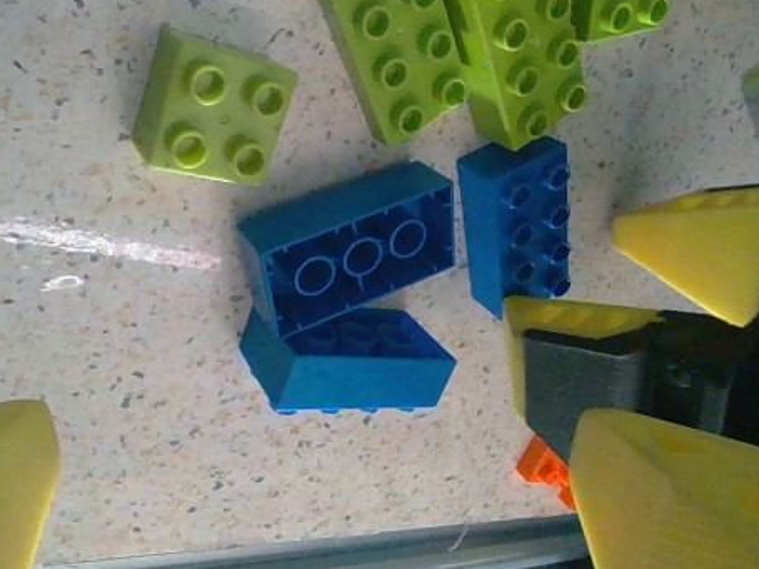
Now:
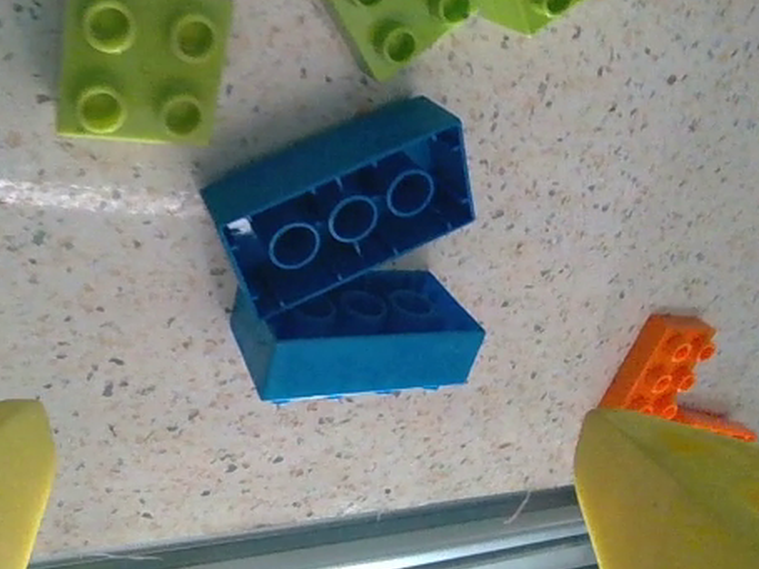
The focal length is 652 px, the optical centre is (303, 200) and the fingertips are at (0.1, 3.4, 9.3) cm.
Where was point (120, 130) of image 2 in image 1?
[200, 168]
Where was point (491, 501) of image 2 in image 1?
[434, 532]
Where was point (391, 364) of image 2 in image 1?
[381, 383]
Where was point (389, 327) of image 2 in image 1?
[380, 352]
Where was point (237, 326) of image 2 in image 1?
[249, 347]
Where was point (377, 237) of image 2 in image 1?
[377, 275]
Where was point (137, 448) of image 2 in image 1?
[140, 460]
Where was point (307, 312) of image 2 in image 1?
[315, 336]
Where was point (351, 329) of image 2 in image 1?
[350, 351]
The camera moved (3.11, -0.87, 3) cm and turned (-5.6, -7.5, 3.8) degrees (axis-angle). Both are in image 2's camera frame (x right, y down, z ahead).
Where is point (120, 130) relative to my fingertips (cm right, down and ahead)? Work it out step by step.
Same point in image 1: (200, 168)
Lens distortion: small
With the camera's turn undone = (200, 168) rotated by (5.6, 7.5, -3.8) degrees = (282, 108)
Disparity in x = 282 − 120 = 162 px
Pixels from centre = 282 − 303 = -21 px
Depth = (focal length × move right − pixels from centre × move ahead) / disparity = (652 × 3.11 − (-21) × 3) / 162 = (2027.72 − (-63)) / 162 = 2090.72 / 162 = 12.9 cm
Right of the camera = (x − centre x) × depth / focal length = (120 − 303) × 12.9 / 652 = -3.6 cm
Down from the camera = (y − centre y) × depth / focal length = (130 − 200) × 12.9 / 652 = -1.4 cm
Offset = (right, down, depth) − fingertips = (-3.6, -1.4, 12.9) − (0.1, 3.4, 9.3) = (-3.7, -4.8, 3.6) cm
Would the fingertips close on that exact spot? no
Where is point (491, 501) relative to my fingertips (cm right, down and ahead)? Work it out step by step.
Same point in image 1: (434, 532)
Lens distortion: small
With the camera's turn undone = (434, 532) rotated by (5.6, 7.5, -3.8) degrees = (538, 454)
Disparity in x = 538 − 491 = 47 px
Pixels from centre = 538 − 303 = 235 px
Depth = (focal length × move right − pixels from centre × move ahead) / disparity = (652 × 3.11 − 235 × 3) / 47 = (2027.72 − 705) / 47 = 1322.72 / 47 = 28.1 cm
Right of the camera ≈ 8.2 cm
Down from the camera ≈ 13.1 cm
Offset = (right, down, depth) − fingertips = (8.2, 13.1, 28.1) − (0.1, 3.4, 9.3) = (8.1, 9.7, 18.8) cm
Would the fingertips close on that exact spot? no
